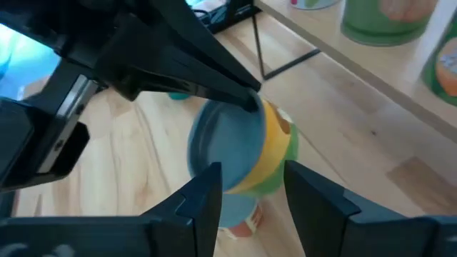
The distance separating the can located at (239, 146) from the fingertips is 3.3 centimeters.
